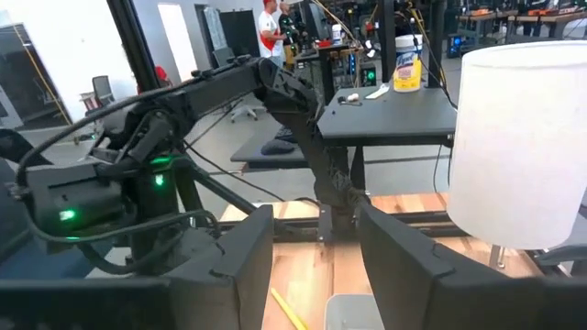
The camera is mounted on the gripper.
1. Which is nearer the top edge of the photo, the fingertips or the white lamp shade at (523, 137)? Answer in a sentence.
The white lamp shade at (523, 137) is nearer the top of the photo than the fingertips.
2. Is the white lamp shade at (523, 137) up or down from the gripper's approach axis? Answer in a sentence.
For pointing at the white lamp shade at (523, 137), the required vertical shift in the end effector's frame is down.
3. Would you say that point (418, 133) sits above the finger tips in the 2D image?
Yes.
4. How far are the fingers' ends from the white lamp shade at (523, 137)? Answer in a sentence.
The straight-line distance between the gripper tips and the white lamp shade at (523, 137) is 34.5 cm.
